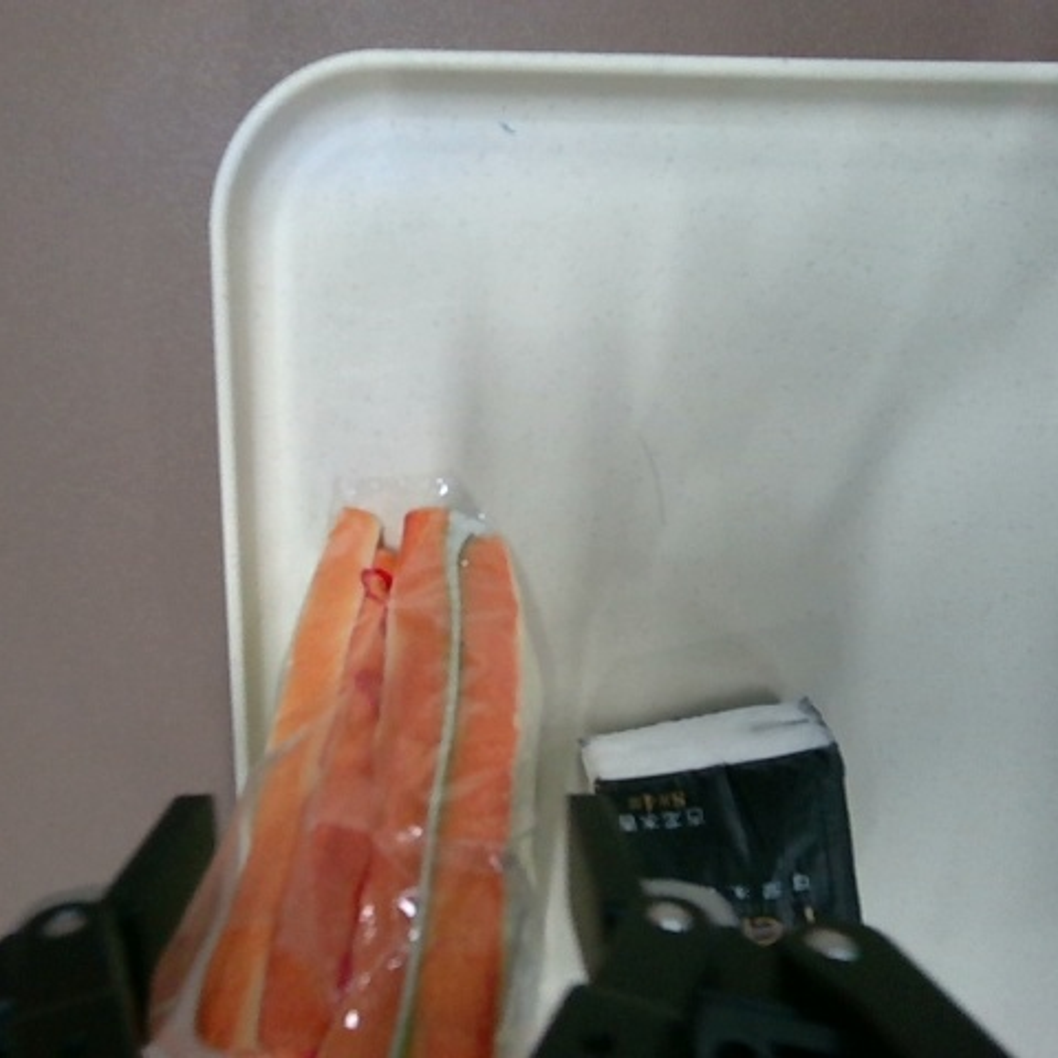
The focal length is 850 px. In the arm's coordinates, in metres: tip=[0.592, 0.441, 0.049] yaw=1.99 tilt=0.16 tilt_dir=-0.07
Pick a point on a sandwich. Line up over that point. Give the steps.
Sandwich: at (397, 772)
Going straight down, the gripper lands at: (397, 822)
Offset right in the image ≈ 0.002 m
Offset up in the image ≈ 0.015 m
Image right, in the arm's axes = (cos(yaw), sin(yaw)) = (cos(1.99), sin(1.99)) = (-0.407, 0.913)
Image up, in the arm's axes = (-sin(yaw), cos(yaw)) = (-0.913, -0.407)
Move = offset right × image right + offset up × image up = 0.002 × (-0.407, 0.913) + 0.015 × (-0.913, -0.407) = (-0.015, -0.004) m
Target = tip + move = (0.592, 0.441) + (-0.015, -0.004) = (0.577, 0.437) m
Distance to move = √((-0.015)² + (-0.004)²) = 0.016 m
Lined up before the move (within 0.02 m)? 0.016 < 0.02, so yes
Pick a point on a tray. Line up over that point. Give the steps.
Tray: at (728, 331)
Going straight down, the gripper lands at: (397, 822)
Offset right in the image ≈ 0.067 m
Offset up in the image ≈ 0.083 m
Image right, in the arm's axes = (cos(yaw), sin(yaw)) = (cos(1.99), sin(1.99)) = (-0.407, 0.913)
Image up, in the arm's axes = (-sin(yaw), cos(yaw)) = (-0.913, -0.407)
Move = offset right × image right + offset up × image up = 0.067 × (-0.407, 0.913) + 0.083 × (-0.913, -0.407) = (-0.103, 0.027) m
Target = tip + move = (0.592, 0.441) + (-0.103, 0.027) = (0.489, 0.468) m
Distance to move = √((-0.103)² + 0.027²) = 0.106 m
Lined up before the move (within 0.02 m)? 0.106 ≥ 0.02, so no
